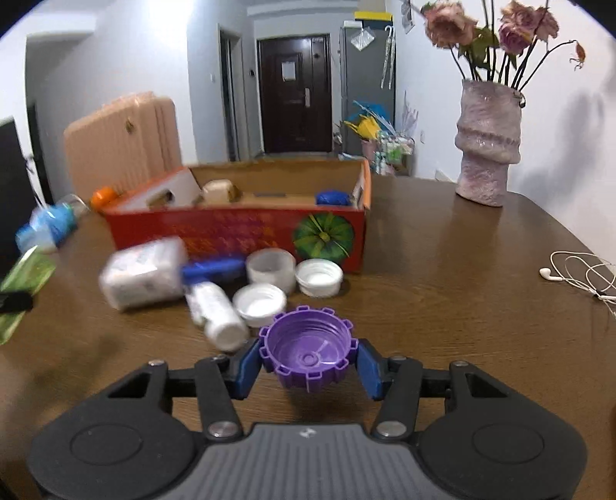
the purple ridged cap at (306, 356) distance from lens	0.15 metres
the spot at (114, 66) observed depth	1.94 metres
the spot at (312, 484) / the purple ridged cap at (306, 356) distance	0.11 metres
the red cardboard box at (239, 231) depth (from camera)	0.28 metres
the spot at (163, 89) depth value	2.14 metres
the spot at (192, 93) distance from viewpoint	2.25 metres
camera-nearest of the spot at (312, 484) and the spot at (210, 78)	the spot at (312, 484)
